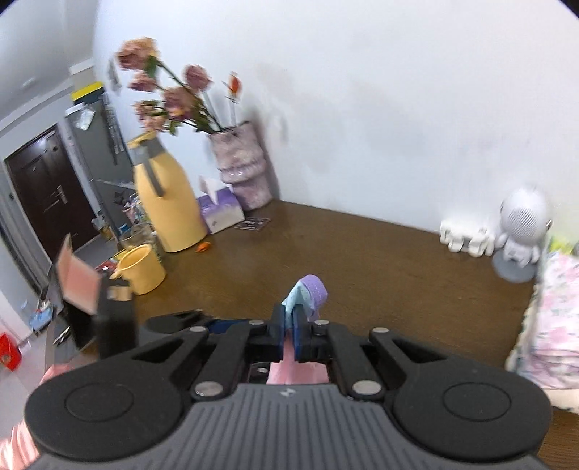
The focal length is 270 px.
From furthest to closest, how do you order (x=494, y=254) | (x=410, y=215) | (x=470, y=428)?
(x=410, y=215) > (x=494, y=254) > (x=470, y=428)

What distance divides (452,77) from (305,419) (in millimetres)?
442

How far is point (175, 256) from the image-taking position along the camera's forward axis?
0.658 meters

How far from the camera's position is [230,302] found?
44.8 centimetres

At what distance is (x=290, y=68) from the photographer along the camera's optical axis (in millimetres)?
500

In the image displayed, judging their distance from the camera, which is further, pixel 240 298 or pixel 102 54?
pixel 102 54

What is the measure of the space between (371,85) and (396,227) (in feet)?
0.904

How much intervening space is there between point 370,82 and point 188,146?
896 mm

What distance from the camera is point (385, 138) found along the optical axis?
0.444 m

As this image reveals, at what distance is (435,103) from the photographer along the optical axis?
33.5 cm

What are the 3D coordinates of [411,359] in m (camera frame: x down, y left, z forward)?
(0.035, -0.037, 0.071)

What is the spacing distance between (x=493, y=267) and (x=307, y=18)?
55.9cm

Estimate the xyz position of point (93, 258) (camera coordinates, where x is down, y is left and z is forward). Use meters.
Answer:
(0.201, 2.738, 3.067)

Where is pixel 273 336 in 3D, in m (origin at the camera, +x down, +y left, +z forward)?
(0.034, 0.006, 0.096)

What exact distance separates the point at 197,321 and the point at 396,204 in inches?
16.54

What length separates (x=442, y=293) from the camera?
33.3 centimetres

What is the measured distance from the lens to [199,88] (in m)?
0.519

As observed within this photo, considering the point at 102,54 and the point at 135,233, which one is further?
the point at 102,54

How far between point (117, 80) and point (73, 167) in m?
2.500

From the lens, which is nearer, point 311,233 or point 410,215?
point 410,215

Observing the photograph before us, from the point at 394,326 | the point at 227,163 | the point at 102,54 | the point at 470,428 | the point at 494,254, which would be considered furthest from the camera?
the point at 102,54

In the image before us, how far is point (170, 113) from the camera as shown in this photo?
1.868 ft

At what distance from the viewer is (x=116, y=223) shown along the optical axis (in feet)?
8.022
